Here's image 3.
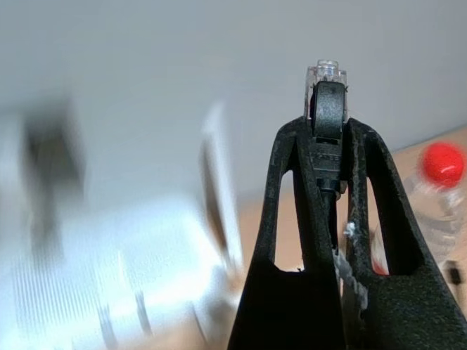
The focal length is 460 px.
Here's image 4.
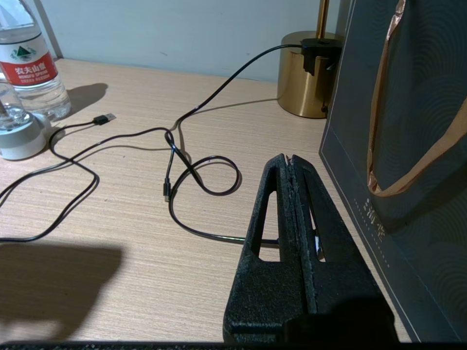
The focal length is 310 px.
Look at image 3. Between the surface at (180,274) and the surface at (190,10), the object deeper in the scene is the surface at (180,274).
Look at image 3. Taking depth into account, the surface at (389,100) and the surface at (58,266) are 39.6 centimetres apart.
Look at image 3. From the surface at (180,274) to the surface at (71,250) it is 10.7 centimetres.
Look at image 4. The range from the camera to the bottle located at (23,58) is 42.7 centimetres.
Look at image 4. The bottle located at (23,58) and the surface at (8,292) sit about 29.5 centimetres from each other.
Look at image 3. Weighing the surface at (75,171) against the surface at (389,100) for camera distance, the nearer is the surface at (75,171).
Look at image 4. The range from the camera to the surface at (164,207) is 36.7 centimetres.
